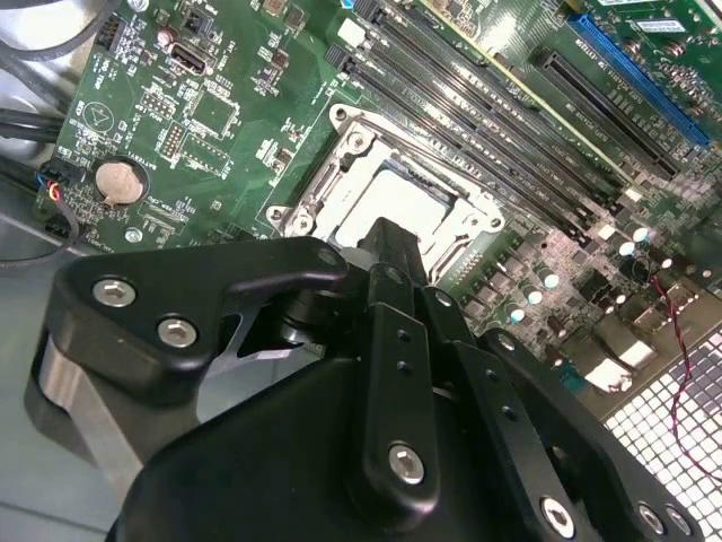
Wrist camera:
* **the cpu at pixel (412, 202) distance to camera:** 21.2 centimeters
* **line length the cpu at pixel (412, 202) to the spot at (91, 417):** 16.7 centimeters
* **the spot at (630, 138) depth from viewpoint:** 20.2 centimeters
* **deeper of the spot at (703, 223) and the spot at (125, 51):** The spot at (703, 223)
